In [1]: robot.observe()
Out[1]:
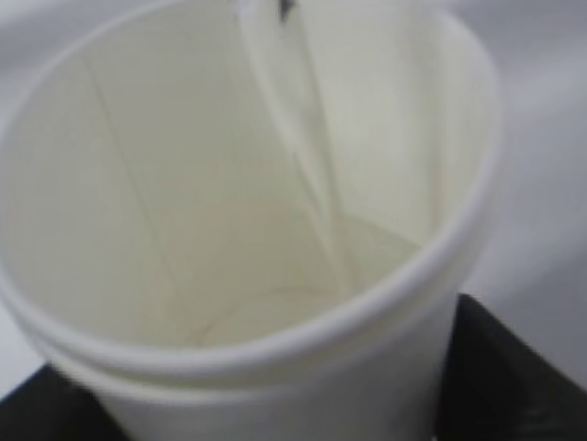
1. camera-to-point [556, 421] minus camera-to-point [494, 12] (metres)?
-0.211 m
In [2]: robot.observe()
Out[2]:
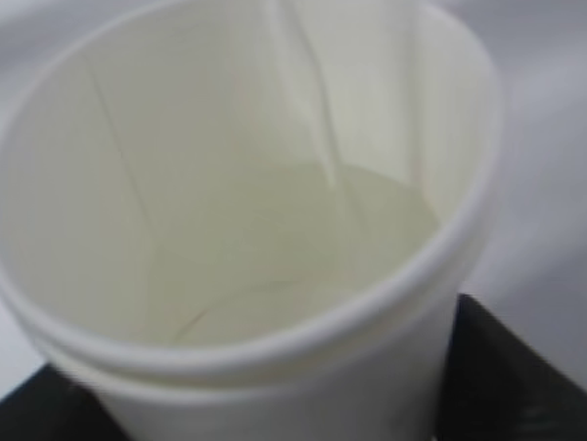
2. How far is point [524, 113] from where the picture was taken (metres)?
0.242 m
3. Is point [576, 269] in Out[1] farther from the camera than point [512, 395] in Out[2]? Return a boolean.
true
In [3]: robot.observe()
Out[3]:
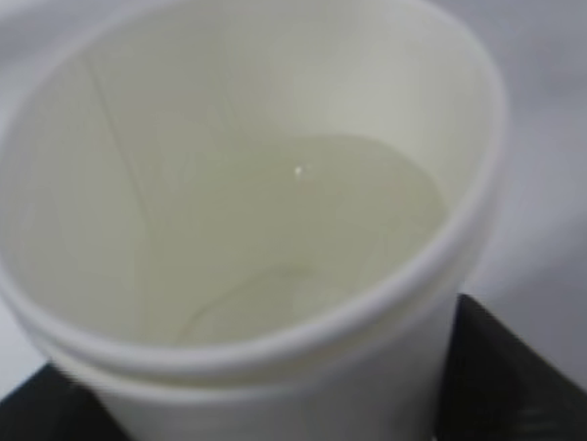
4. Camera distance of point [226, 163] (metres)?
0.130 m
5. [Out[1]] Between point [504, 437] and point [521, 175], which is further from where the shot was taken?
point [521, 175]
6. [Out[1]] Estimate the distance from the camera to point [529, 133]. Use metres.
0.235 m
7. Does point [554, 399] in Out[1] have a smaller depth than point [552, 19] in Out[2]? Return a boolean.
true
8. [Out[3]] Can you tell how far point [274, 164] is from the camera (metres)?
0.131 m
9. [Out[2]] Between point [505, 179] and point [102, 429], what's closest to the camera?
point [102, 429]
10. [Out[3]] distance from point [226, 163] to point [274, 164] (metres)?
0.010 m
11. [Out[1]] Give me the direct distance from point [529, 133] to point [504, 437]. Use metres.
0.167 m
